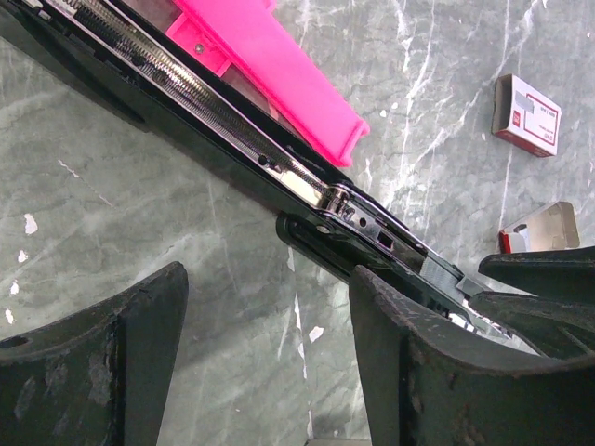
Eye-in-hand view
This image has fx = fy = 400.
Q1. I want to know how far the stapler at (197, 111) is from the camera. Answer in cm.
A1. Depth: 13.8 cm.

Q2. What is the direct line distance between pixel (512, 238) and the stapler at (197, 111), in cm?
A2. About 22.9 cm apart.

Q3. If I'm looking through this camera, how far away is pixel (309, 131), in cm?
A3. About 17.6 cm.

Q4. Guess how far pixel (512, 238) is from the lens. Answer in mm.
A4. That's 273 mm.

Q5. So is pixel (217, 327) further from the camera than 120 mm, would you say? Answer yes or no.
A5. Yes.

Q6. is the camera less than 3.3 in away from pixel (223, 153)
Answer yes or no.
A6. No.

